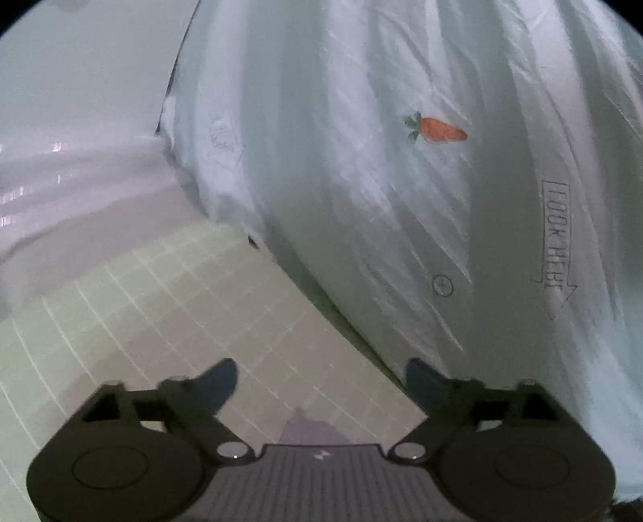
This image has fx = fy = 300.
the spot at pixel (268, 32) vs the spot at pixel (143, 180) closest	The spot at pixel (268, 32).
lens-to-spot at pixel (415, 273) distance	315 mm.
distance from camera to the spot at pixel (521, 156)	207 mm.
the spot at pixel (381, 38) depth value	230 mm.
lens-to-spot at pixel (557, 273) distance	219 mm.
